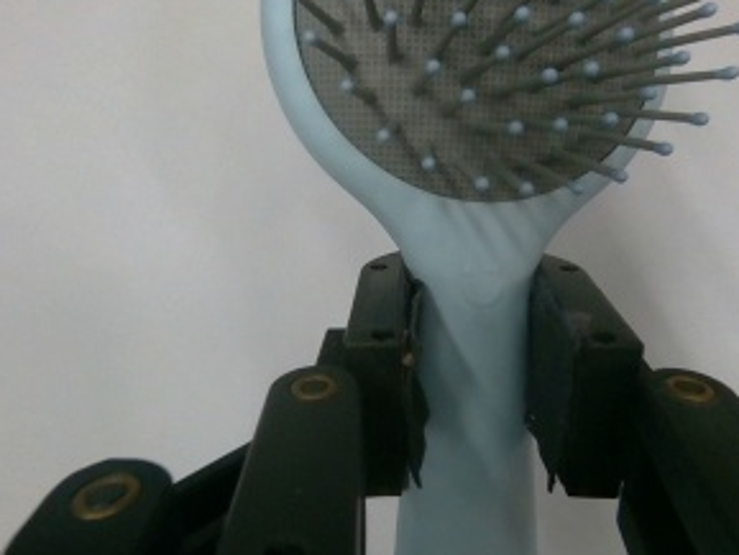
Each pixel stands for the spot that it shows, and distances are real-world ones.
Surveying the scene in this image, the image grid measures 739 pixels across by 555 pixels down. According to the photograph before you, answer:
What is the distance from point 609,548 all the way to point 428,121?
0.143 meters

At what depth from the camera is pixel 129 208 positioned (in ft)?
0.586

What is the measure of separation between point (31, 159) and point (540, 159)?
16.6cm

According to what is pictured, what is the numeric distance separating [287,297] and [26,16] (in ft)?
0.420

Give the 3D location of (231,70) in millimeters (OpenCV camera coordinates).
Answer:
(-45, -68, 186)

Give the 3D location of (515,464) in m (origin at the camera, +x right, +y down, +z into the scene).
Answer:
(0.024, 0.031, 0.090)

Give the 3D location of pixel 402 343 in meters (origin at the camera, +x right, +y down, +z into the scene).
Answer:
(0.005, 0.009, 0.074)

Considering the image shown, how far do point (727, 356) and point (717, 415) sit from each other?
127mm

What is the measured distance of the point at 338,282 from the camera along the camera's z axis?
0.173m

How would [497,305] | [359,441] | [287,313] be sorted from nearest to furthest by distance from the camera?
[359,441], [497,305], [287,313]

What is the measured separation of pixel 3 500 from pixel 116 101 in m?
0.123

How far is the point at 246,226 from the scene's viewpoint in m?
0.177

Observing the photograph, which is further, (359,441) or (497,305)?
(497,305)

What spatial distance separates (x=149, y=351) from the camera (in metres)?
0.172

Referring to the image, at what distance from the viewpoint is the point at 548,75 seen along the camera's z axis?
7.6 centimetres

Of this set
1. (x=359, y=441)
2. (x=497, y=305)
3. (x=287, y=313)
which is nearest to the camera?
(x=359, y=441)

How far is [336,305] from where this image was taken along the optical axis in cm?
17.2

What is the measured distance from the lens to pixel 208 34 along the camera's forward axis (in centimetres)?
18.8

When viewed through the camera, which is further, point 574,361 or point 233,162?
point 233,162

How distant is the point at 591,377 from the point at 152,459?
5.44 inches

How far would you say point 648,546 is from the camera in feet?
0.213

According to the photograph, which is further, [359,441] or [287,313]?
[287,313]

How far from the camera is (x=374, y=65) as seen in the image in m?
0.079
